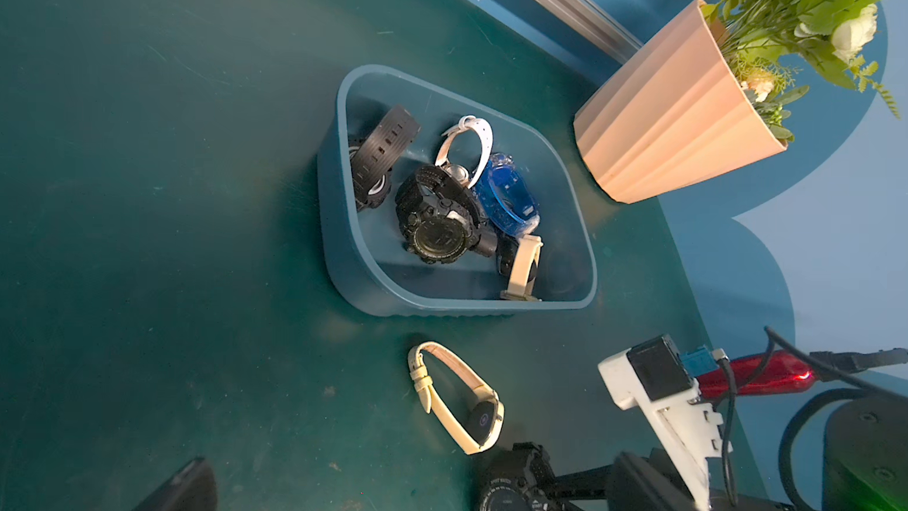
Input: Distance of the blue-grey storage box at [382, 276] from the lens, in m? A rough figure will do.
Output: 0.21
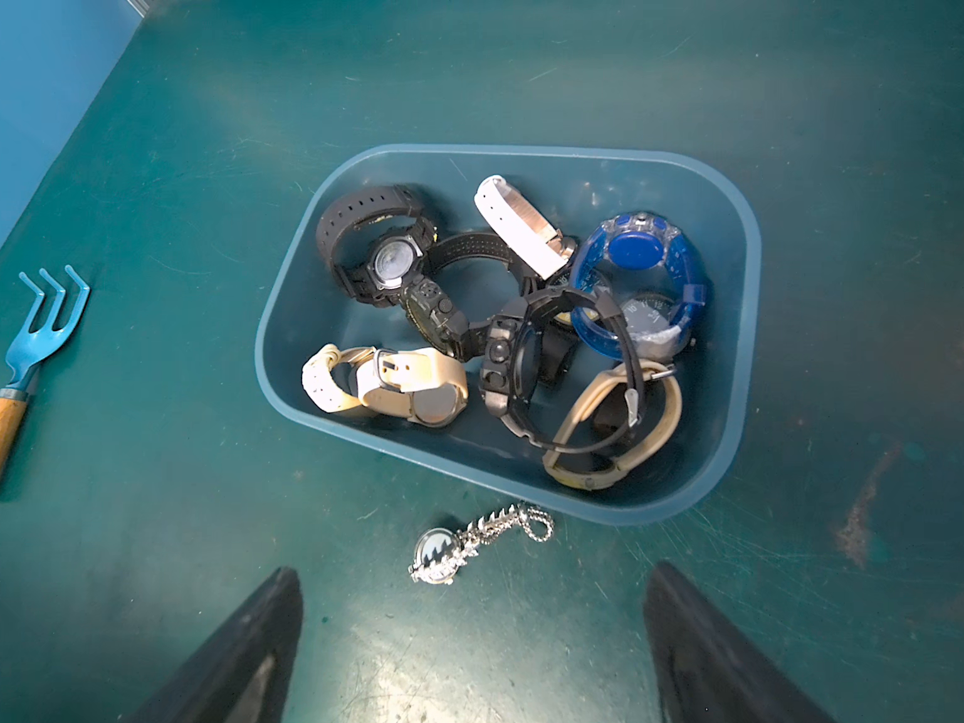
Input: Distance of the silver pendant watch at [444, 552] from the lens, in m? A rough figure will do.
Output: 0.23
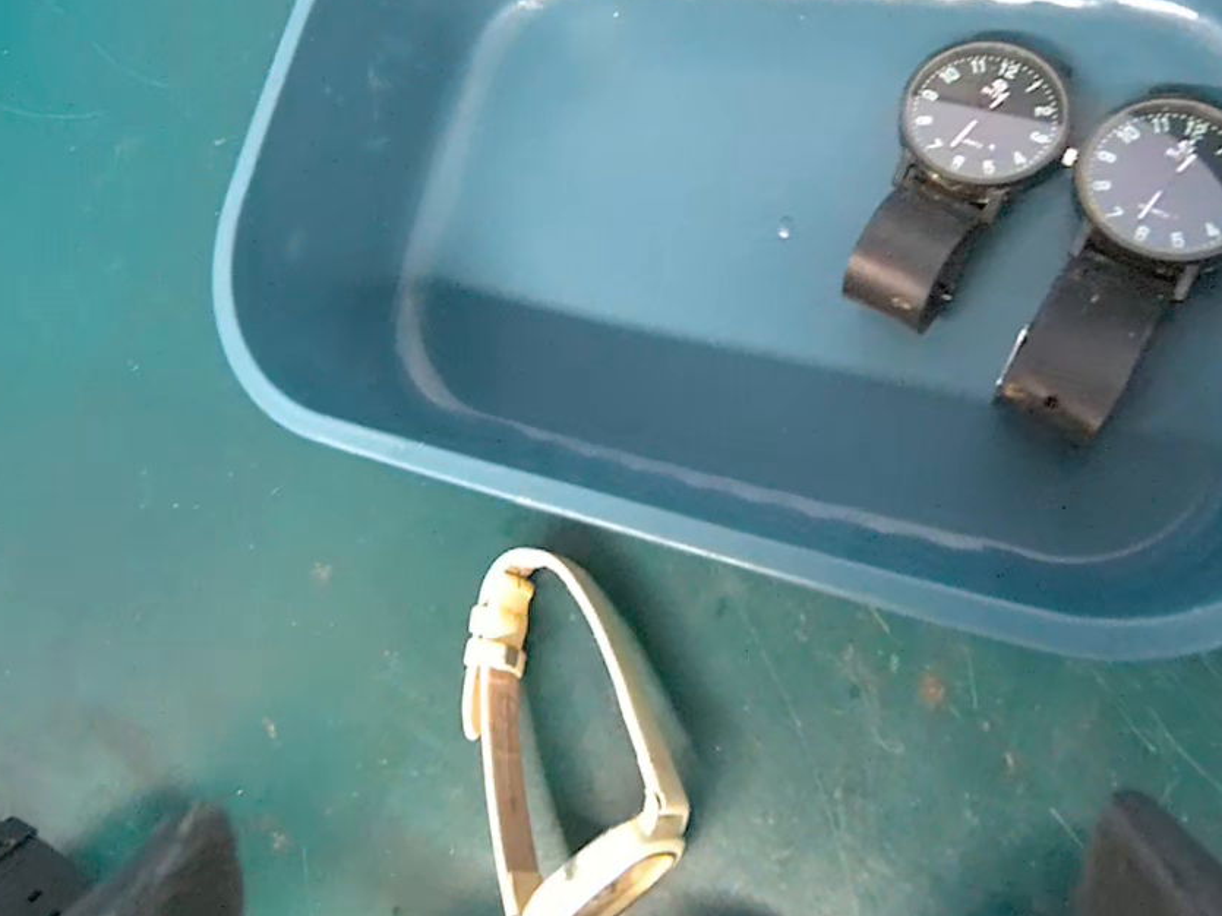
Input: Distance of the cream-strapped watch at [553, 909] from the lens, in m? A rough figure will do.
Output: 0.20
